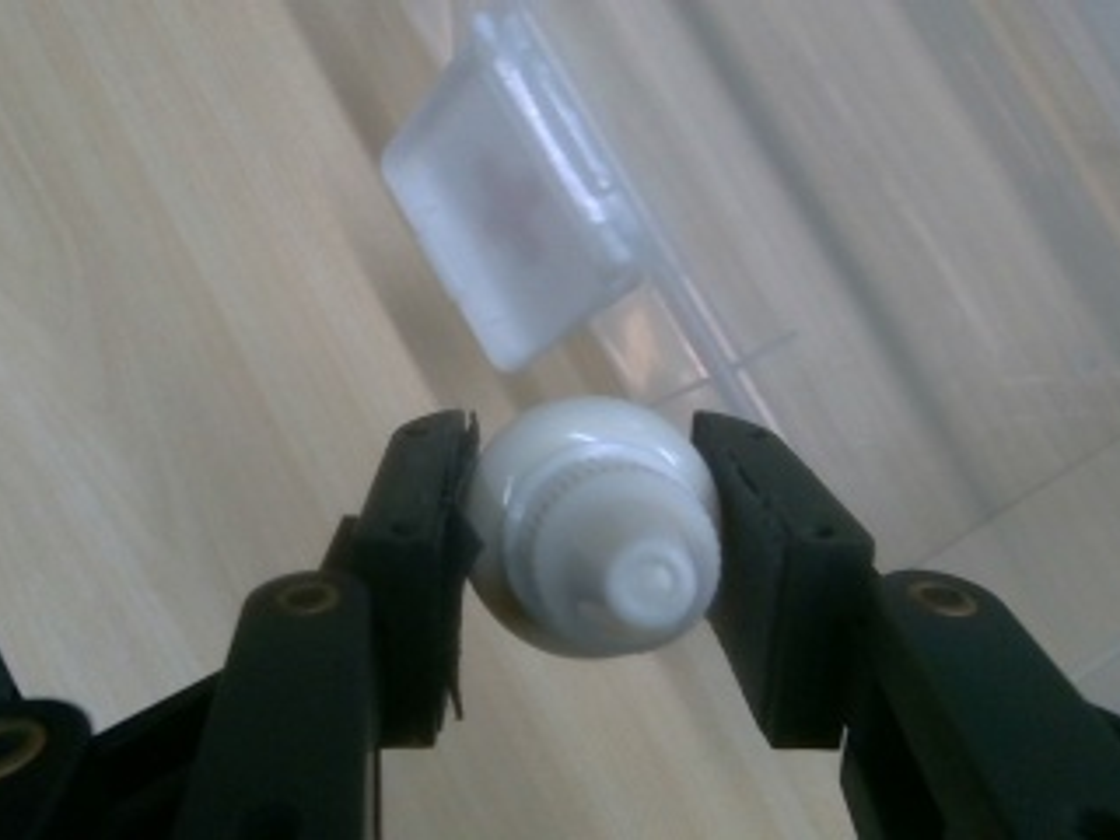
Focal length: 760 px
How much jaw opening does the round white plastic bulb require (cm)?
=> 2.6 cm
